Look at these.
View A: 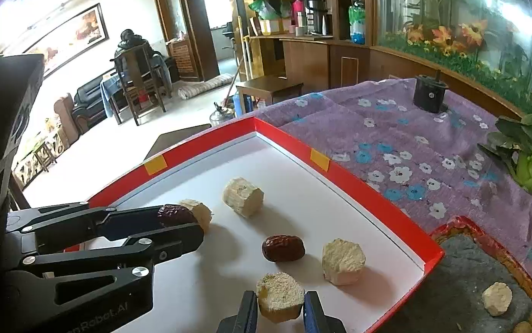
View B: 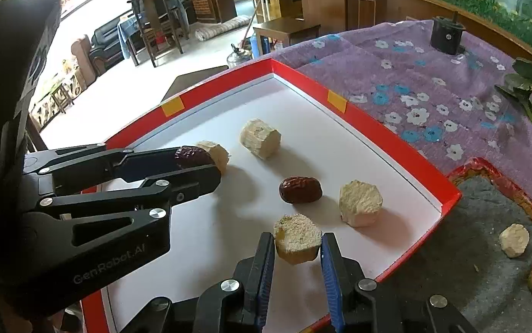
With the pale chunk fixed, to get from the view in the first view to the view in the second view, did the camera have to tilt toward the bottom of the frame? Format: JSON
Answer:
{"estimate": "yes"}
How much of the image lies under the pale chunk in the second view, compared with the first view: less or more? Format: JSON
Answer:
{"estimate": "more"}
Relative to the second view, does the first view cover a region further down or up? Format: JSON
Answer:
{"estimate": "up"}
